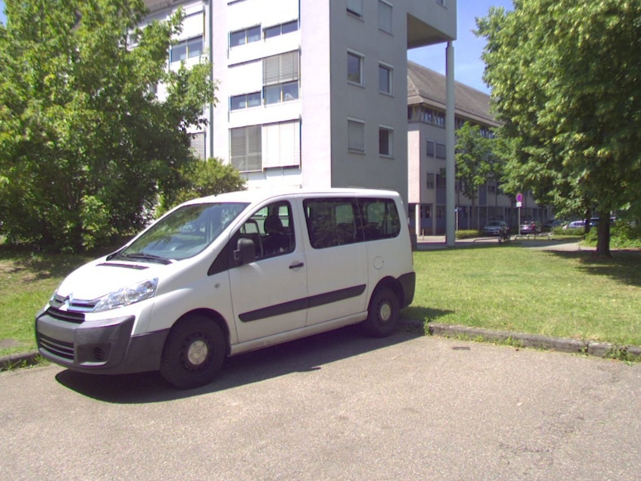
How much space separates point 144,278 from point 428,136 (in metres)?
49.5

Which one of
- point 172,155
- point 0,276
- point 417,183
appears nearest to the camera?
point 0,276

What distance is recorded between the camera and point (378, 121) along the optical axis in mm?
26188

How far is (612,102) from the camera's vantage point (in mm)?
10052

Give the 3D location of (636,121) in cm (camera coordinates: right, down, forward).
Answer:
(593, -218, 1023)

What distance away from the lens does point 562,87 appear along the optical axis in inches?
429

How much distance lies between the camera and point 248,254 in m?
5.22

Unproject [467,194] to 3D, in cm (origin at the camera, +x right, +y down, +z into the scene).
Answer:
(1398, -424, 5132)

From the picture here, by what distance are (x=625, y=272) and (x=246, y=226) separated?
1283 cm

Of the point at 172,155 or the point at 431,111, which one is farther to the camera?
the point at 431,111

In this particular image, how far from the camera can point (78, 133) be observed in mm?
10858

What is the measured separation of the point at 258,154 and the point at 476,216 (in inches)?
1621

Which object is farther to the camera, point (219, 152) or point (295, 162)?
point (219, 152)

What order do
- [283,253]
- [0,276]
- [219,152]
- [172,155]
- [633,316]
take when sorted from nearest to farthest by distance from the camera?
1. [283,253]
2. [633,316]
3. [0,276]
4. [172,155]
5. [219,152]

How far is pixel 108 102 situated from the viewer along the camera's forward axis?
11.8m

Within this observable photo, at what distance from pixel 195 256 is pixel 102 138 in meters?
8.25

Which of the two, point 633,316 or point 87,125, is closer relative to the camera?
point 633,316

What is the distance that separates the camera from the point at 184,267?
15.7 ft

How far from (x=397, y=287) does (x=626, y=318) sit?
125 inches

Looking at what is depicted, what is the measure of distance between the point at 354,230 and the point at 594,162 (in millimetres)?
6247

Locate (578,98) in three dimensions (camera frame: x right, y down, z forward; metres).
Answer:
(4.98, -2.68, 10.47)

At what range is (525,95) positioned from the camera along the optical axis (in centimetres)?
1314

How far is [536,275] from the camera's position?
1393cm
